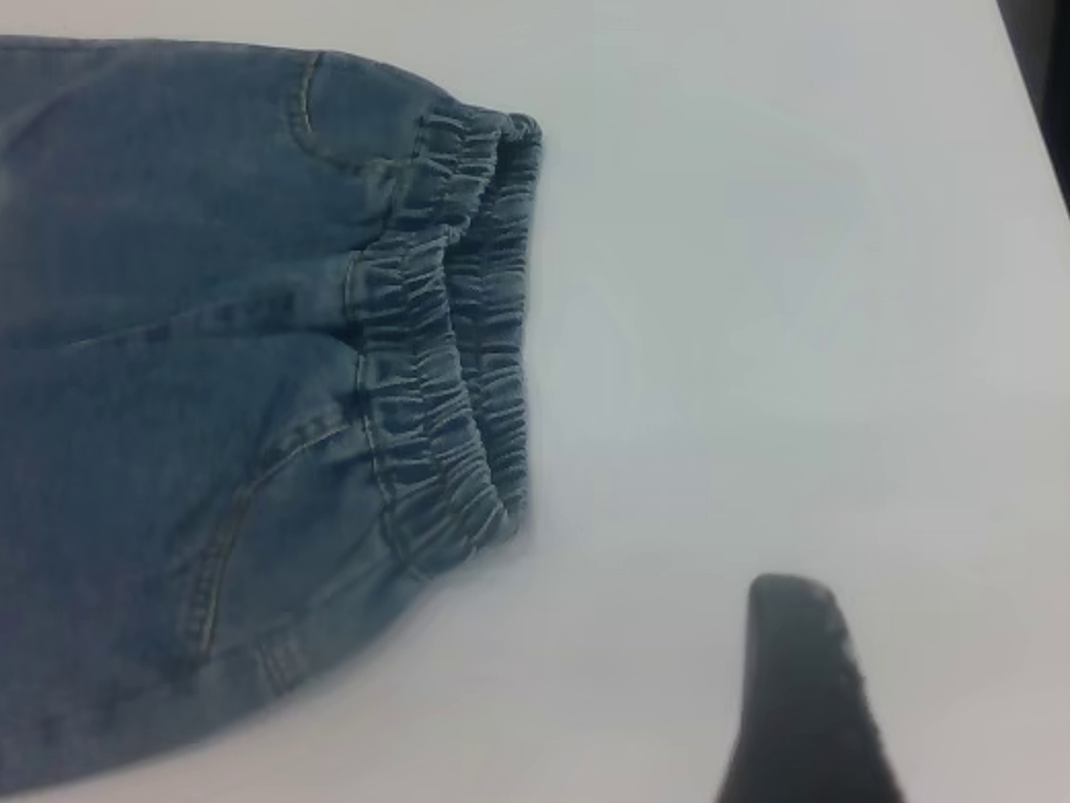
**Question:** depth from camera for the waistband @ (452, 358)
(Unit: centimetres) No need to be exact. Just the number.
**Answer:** 49

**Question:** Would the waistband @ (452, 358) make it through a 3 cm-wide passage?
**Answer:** No.

